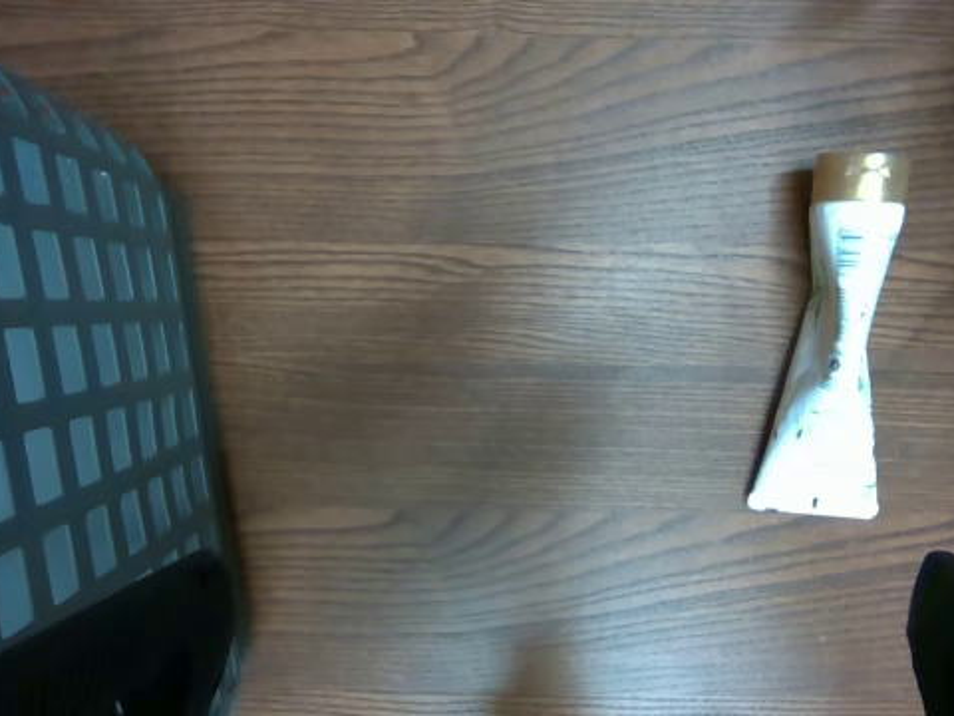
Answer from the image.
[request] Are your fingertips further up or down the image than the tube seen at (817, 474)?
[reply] down
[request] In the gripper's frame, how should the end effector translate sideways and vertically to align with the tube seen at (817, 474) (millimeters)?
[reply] right: 149, then down: 152
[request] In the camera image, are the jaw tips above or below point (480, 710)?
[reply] above
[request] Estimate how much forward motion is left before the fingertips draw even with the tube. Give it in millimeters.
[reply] 237
